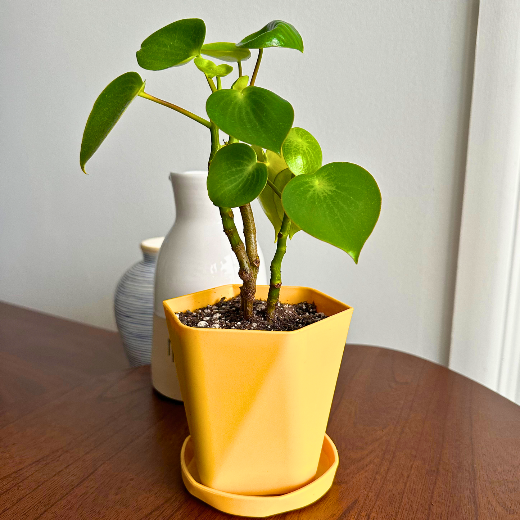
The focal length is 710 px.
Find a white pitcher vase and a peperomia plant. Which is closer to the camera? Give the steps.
White pitcher vase: at (190, 266), depth ≈ 60.7 cm
Peperomia plant: at (252, 151), depth ≈ 42.6 cm
Compare the depths: 42.6 < 60.7
Answer: peperomia plant
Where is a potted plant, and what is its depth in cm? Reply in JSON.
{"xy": [258, 349], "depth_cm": 44.9}
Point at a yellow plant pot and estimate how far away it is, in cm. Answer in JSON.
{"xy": [257, 392], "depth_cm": 45.9}
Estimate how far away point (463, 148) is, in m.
0.865
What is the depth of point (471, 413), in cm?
61.7
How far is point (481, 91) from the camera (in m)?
0.811
